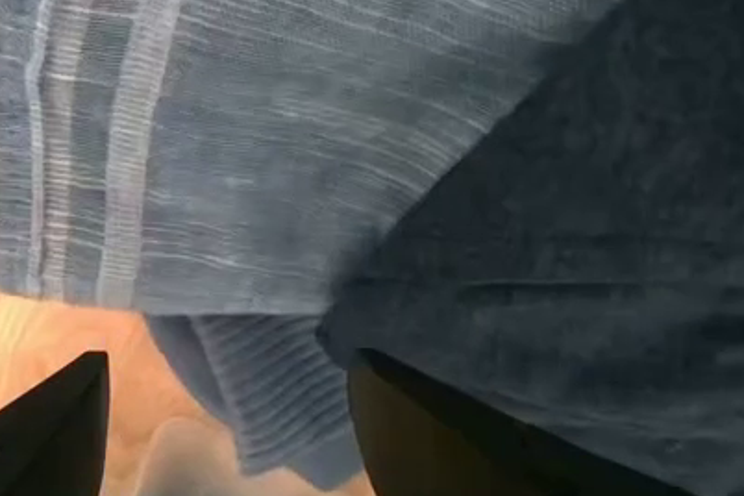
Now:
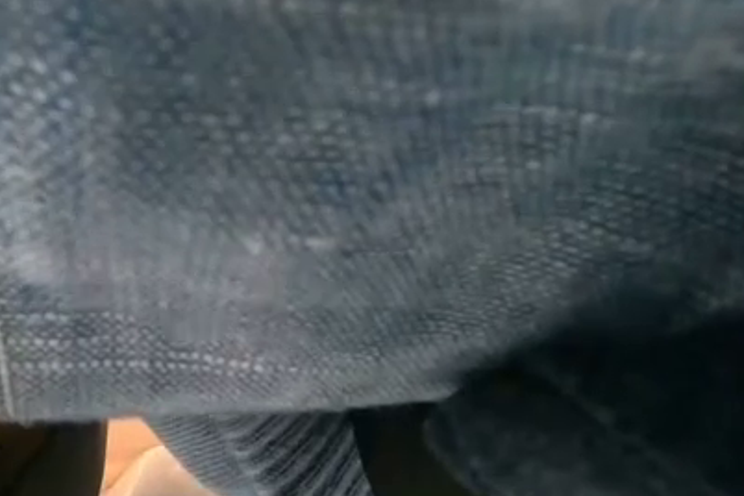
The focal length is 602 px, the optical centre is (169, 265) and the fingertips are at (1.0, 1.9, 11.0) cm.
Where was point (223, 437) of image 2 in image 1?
[205, 349]
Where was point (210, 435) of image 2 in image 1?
[198, 349]
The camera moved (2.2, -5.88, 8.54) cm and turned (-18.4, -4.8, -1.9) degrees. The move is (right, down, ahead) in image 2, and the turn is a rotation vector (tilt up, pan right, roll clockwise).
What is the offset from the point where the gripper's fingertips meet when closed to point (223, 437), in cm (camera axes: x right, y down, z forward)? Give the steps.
In image 1: (205, 349)
Lens distortion: small
With the camera's turn undone = (205, 349) rotated by (18.4, 4.8, 1.9) degrees = (257, 156)
Parallax in y = 156 - 437 = -281 px
Pixels from centre = 156 - 265 = -109 px
Depth = (focal length * move down - pixels from centre * move ahead) / parallax = (602 * (-5.88) - (-109) * 8.54) / (-281) = (-3539.76 - (-930.86)) / (-281) = -2608.9 / (-281) = 9.3 cm
Right of the camera = (x - centre x) * depth / focal length = (223 - 169) * 9.3 / 602 = 0.8 cm
Down from the camera = (y - centre y) * depth / focal length = (437 - 265) * 9.3 / 602 = 2.7 cm
From the fingertips = (right, down, depth) - fingertips = (0.8, 2.7, 9.3) - (1.0, 1.9, 11.0) = (-0.2, 0.8, -1.7) cm
Between the fingers? yes
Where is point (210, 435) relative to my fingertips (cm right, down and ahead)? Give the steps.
In image 1: (198, 349)
Lens distortion: small
With the camera's turn undone = (198, 349) rotated by (18.4, 4.8, 1.9) degrees = (250, 156)
Parallax in y = 156 - 435 = -279 px
Pixels from centre = 156 - 265 = -109 px
Depth = (focal length * move down - pixels from centre * move ahead) / parallax = (602 * (-5.88) - (-109) * 8.54) / (-279) = (-3539.76 - (-930.86)) / (-279) = -2608.9 / (-279) = 9.4 cm
Right of the camera = (x - centre x) * depth / focal length = (210 - 169) * 9.4 / 602 = 0.6 cm
Down from the camera = (y - centre y) * depth / focal length = (435 - 265) * 9.4 / 602 = 2.7 cm
From the fingertips = (right, down, depth) - fingertips = (0.6, 2.7, 9.4) - (1.0, 1.9, 11.0) = (-0.4, 0.8, -1.6) cm
Between the fingers? yes
